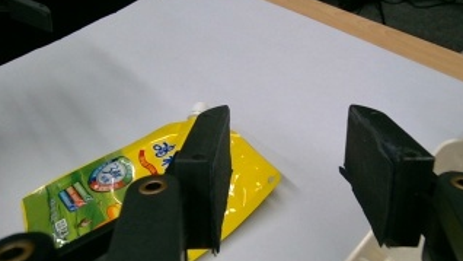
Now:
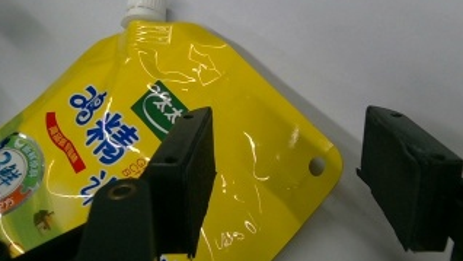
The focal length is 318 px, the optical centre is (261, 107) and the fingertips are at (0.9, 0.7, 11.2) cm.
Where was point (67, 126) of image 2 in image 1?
[150, 157]
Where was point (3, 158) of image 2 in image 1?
[114, 166]
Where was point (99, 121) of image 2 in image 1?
[170, 156]
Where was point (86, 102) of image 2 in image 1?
[162, 148]
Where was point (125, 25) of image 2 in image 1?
[189, 118]
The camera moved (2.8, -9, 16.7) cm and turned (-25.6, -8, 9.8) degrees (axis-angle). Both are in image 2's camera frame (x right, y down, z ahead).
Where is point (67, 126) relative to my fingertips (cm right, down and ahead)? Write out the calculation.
Match in image 1: (150, 157)
Lens distortion: small
Without the rotation = (150, 157) rotated by (25.6, 8, -9.8) degrees = (194, 28)
Disparity in x = 194 - 67 = 127 px
Pixels from centre = 194 - 261 = -67 px
Depth = (focal length * move right - pixels from centre * move ahead) / disparity = (318 * 2.8 - (-67) * 16.7) / 127 = (890.4 - (-1118.9)) / 127 = 2009.3 / 127 = 15.8 cm
Right of the camera = (x - centre x) * depth / focal length = (67 - 261) * 15.8 / 318 = -9.6 cm
Down from the camera = (y - centre y) * depth / focal length = (126 - 107) * 15.8 / 318 = 0.9 cm
Offset = (right, down, depth) - fingertips = (-9.6, 0.9, 15.8) - (0.9, 0.7, 11.2) = (-10.5, 0.2, 4.6) cm
Between the fingers? no
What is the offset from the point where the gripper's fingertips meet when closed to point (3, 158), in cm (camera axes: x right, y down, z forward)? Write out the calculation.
Match in image 1: (114, 166)
Lens distortion: small
Without the rotation = (114, 166) rotated by (25.6, 8, -9.8) degrees = (164, 42)
Disparity in x = 164 - 3 = 161 px
Pixels from centre = 164 - 261 = -97 px
Depth = (focal length * move right - pixels from centre * move ahead) / disparity = (318 * 2.8 - (-97) * 16.7) / 161 = (890.4 - (-1619.9)) / 161 = 2510.3 / 161 = 15.6 cm
Right of the camera = (x - centre x) * depth / focal length = (3 - 261) * 15.6 / 318 = -12.7 cm
Down from the camera = (y - centre y) * depth / focal length = (158 - 107) * 15.6 / 318 = 2.5 cm
Offset = (right, down, depth) - fingertips = (-12.7, 2.5, 15.6) - (0.9, 0.7, 11.2) = (-13.6, 1.8, 4.4) cm
Between the fingers? no
